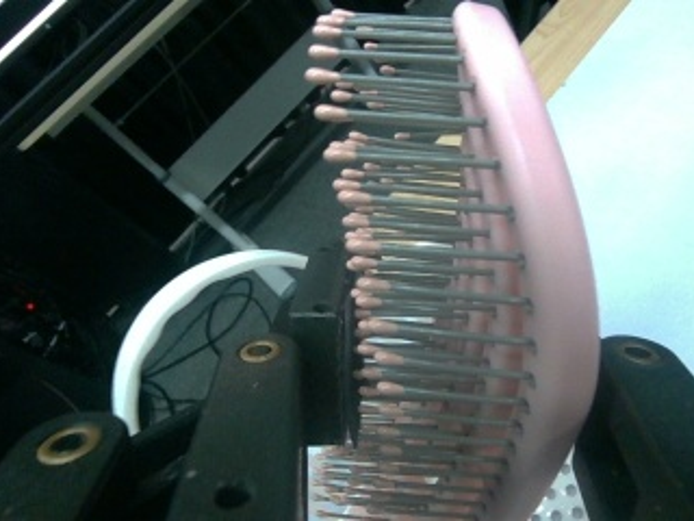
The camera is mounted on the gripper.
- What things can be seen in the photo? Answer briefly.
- Pink hairbrush, black gripper, white curved piece, cables, tables
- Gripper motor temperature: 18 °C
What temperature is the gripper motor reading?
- The gripper motor is reading 18 °C.
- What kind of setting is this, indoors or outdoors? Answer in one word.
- Indoors
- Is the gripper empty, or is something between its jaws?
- The gripper has something between its jaws.
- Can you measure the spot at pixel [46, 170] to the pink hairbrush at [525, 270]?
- Somewhere around 1.55 m.
